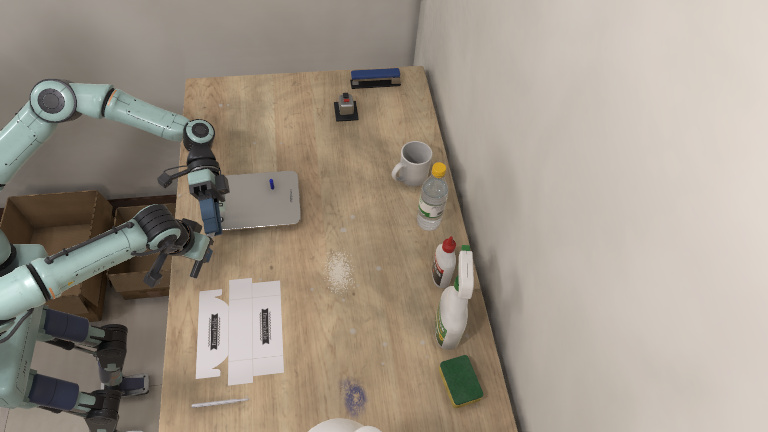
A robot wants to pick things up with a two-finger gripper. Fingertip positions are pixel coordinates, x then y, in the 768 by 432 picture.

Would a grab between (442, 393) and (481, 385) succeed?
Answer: Yes

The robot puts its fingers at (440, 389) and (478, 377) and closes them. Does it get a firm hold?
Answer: Yes

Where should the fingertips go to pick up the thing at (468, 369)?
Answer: [[443, 398], [483, 388]]

